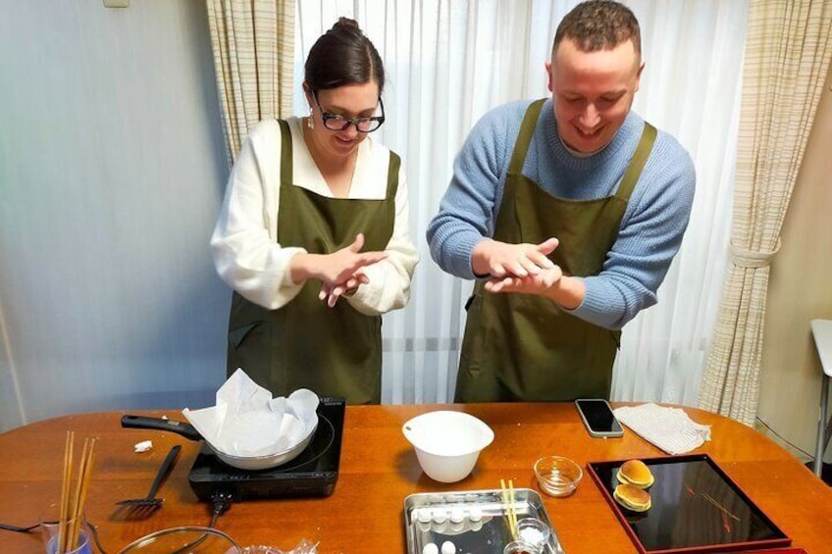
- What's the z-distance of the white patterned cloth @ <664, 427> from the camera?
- It's 1.57 meters away.
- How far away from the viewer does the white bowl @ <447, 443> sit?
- The white bowl @ <447, 443> sits about 1.43 meters away.
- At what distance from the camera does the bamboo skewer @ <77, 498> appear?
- It's about 1.20 meters away.
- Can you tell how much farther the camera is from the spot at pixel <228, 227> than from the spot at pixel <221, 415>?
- Around 0.21 meters, I think.
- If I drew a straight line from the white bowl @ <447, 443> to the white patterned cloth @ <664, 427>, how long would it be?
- My estimate is 0.51 meters.
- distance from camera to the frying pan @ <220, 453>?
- It's roughly 1.30 meters from the lens.
